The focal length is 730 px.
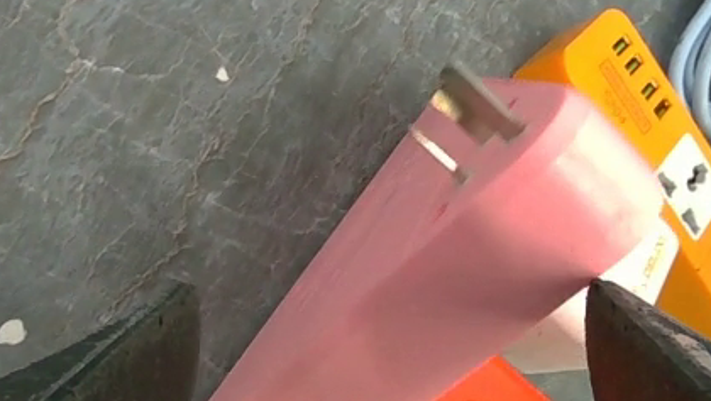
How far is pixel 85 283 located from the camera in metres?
0.204

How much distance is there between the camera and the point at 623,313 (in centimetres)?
12.1

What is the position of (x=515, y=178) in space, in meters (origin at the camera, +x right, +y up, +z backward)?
(0.029, 0.004, -0.132)

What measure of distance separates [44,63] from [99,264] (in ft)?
0.194

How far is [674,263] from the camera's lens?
0.938ft

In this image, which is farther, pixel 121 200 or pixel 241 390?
pixel 121 200

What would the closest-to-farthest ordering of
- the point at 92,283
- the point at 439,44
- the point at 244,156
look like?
1. the point at 92,283
2. the point at 244,156
3. the point at 439,44

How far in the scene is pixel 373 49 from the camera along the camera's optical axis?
0.877ft

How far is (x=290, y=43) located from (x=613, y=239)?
150 millimetres

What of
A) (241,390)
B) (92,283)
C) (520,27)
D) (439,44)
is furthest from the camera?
(520,27)

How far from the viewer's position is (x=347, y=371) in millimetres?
159

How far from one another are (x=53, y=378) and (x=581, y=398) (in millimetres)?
230

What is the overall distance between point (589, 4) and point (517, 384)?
0.208 metres

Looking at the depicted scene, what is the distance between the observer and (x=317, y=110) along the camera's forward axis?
0.822ft

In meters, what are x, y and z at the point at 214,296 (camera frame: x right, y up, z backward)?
(-0.042, -0.029, -0.221)

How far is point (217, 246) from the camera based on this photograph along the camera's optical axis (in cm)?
22.4

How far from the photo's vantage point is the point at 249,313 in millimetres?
224

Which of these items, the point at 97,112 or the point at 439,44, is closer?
the point at 97,112

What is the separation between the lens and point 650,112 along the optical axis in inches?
11.29

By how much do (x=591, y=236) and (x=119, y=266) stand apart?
135 millimetres

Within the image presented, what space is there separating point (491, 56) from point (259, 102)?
0.105m

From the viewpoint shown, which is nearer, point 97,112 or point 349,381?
point 349,381

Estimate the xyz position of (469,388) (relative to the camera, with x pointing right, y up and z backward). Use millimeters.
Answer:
(29, -47, -183)
